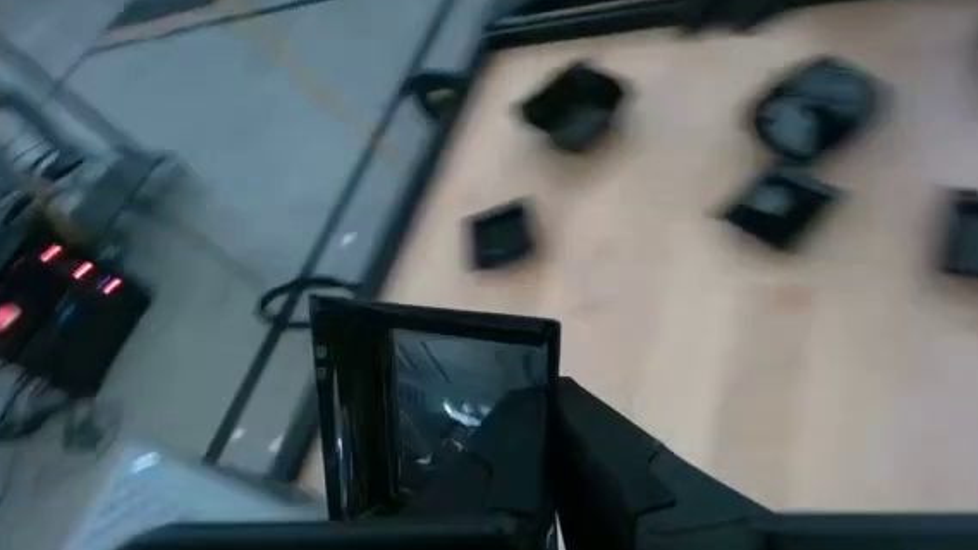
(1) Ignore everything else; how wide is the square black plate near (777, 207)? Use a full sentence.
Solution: The span of the square black plate near (777, 207) from edge to edge is 58 millimetres.
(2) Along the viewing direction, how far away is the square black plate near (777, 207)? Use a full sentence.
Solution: Relative to the camera, the square black plate near (777, 207) sits at a depth of 396 millimetres.
